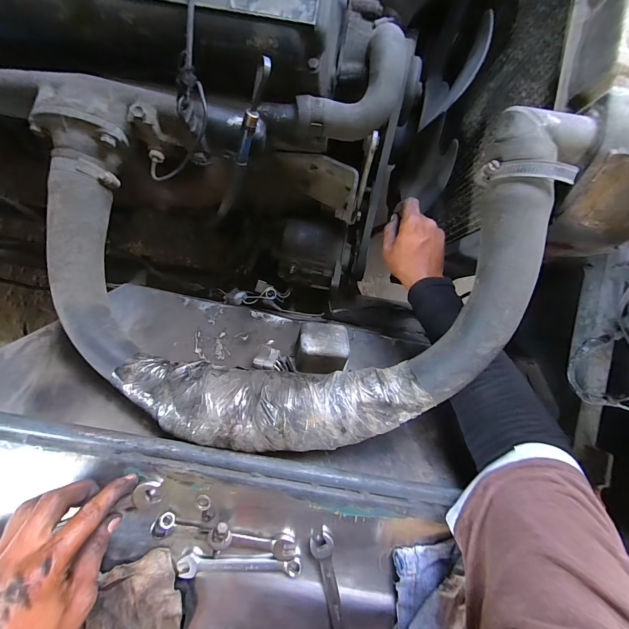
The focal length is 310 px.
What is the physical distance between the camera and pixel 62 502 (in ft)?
0.89

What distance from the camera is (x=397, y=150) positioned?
0.62 meters

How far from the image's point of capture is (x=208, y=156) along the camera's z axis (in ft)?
1.25

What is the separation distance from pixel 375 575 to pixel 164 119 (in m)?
0.55

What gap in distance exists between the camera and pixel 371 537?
0.34m

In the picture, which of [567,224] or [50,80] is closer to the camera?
[567,224]

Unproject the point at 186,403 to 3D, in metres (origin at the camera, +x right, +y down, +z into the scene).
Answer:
(-0.132, 0.092, 0.324)

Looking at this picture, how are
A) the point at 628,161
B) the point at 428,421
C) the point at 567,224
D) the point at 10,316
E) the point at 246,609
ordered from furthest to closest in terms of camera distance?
1. the point at 10,316
2. the point at 428,421
3. the point at 246,609
4. the point at 567,224
5. the point at 628,161

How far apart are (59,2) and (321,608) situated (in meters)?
0.68

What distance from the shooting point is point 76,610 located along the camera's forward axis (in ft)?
0.81

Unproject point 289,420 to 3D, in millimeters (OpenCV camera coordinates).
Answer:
(-25, 106, 313)

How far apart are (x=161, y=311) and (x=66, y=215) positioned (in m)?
0.17

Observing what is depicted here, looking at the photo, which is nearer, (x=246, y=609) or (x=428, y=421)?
(x=246, y=609)

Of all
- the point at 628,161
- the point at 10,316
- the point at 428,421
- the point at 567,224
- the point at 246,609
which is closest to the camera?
the point at 628,161

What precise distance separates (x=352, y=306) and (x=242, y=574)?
1.414 ft

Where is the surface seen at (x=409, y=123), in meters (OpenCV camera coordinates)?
(0.174, -0.348, 0.570)

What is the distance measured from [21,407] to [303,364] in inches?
12.72

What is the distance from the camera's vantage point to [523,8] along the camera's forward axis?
0.42m

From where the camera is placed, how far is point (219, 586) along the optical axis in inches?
13.02

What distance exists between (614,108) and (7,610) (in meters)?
0.58

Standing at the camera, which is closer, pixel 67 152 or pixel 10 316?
pixel 67 152

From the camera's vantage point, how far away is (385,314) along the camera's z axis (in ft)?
2.06

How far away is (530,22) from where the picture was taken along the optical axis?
1.304ft
